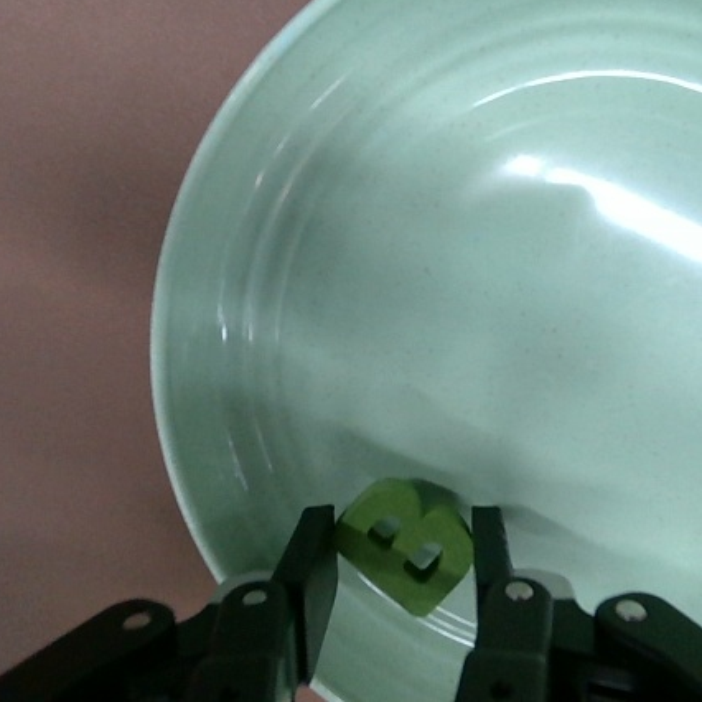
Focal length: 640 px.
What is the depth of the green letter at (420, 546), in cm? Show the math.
Actual span ~ 3.0 cm
Endpoints: (362, 493), (458, 581)
Span in pixels = sqrt((458 - 362)**2 + (581 - 493)**2) = 130 px
Distance from the camera = focal length * actual span / span in pixels = 640 * 3.0 / 130 = 14.8 cm
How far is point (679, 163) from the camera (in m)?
0.142
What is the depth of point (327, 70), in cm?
13.4
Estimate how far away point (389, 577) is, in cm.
14.9
